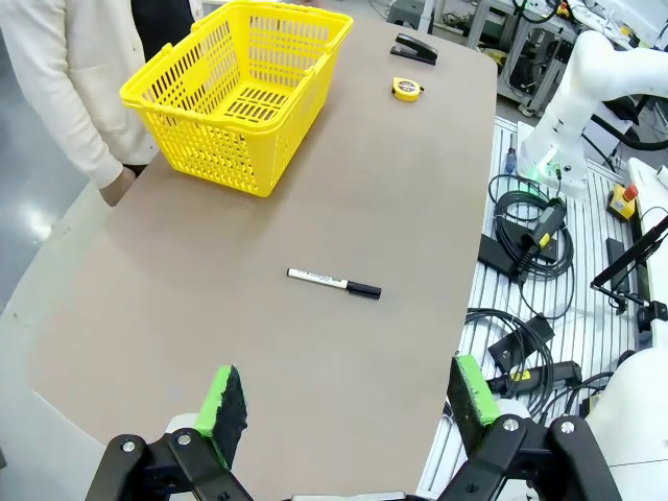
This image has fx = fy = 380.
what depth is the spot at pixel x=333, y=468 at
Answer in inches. 16.7 inches
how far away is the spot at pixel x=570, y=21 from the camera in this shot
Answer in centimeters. 164.8 centimeters
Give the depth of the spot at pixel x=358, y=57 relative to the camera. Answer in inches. 32.1 inches
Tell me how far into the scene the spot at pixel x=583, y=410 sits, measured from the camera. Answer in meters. 0.586 meters
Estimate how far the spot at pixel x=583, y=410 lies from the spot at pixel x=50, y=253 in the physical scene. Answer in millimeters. 2121 millimeters
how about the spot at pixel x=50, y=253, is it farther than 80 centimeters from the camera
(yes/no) Yes
